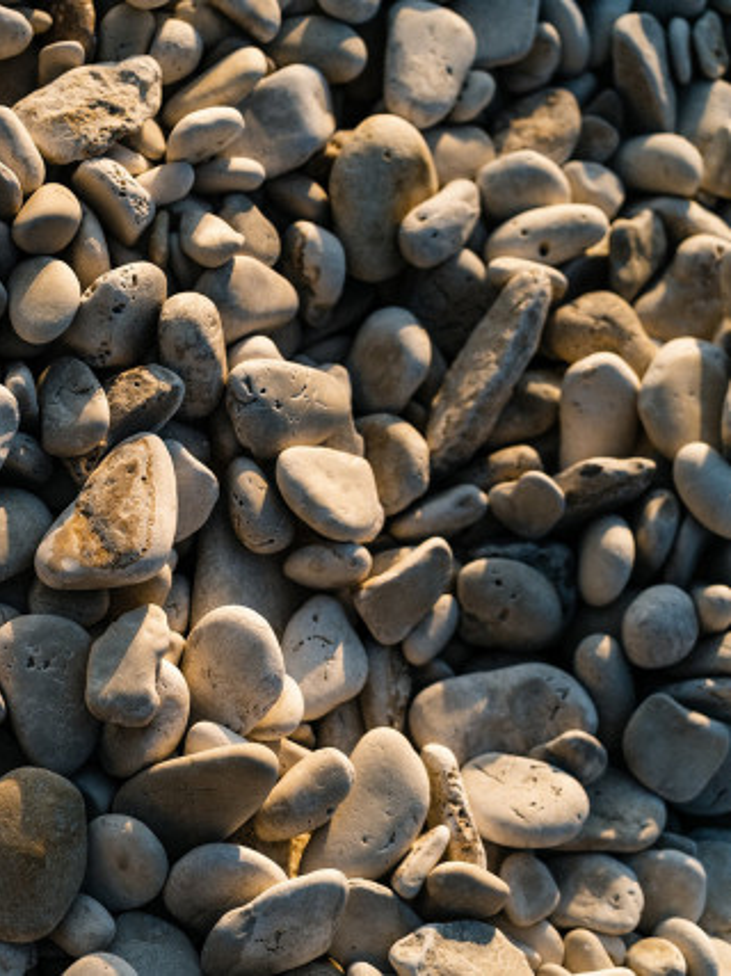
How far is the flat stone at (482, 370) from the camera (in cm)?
98.2
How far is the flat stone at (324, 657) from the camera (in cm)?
94.8
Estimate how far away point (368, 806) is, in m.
0.92
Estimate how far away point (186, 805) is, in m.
0.91
